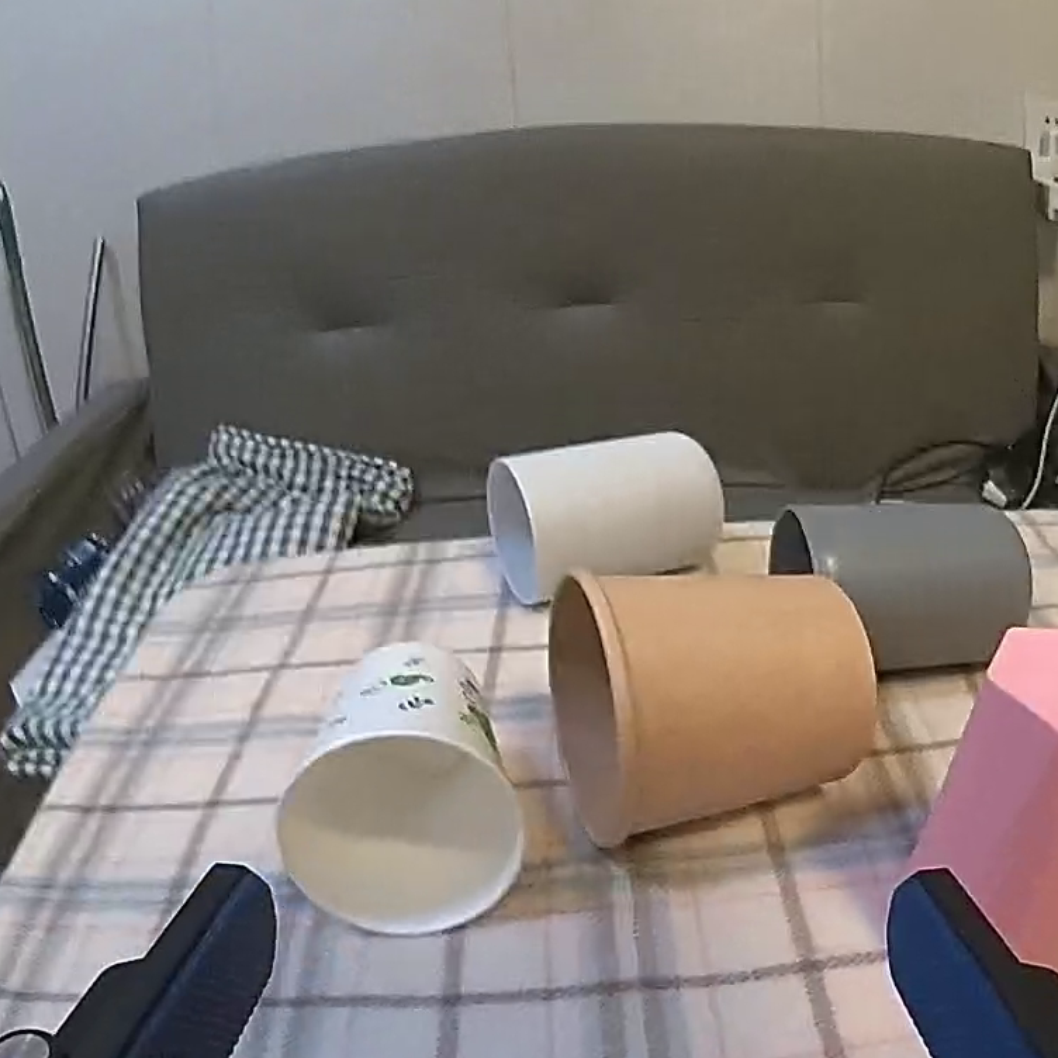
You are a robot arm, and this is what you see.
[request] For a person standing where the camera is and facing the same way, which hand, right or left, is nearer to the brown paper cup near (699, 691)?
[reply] Right
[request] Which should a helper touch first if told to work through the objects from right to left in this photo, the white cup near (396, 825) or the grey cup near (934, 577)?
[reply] The grey cup
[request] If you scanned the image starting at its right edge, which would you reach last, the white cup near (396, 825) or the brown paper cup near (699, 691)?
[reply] The white cup
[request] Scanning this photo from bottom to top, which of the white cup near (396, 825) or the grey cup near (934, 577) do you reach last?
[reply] The grey cup
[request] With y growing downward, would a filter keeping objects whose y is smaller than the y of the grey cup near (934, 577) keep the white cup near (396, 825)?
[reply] No
